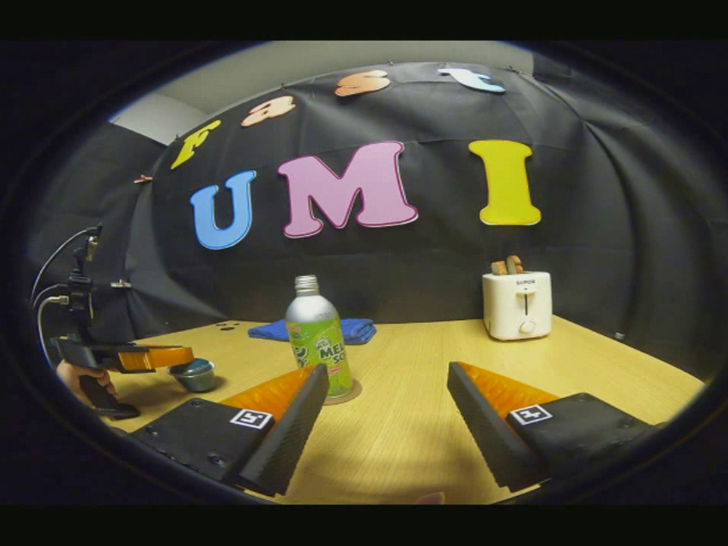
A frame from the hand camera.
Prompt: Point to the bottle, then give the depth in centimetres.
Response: column 317, row 340, 23 centimetres

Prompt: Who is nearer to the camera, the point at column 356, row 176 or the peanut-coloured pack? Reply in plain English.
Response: The camera can't see the peanut-coloured pack from here.

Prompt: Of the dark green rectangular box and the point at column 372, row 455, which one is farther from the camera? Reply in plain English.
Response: I can't find the dark green rectangular box in this picture.

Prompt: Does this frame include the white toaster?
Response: yes

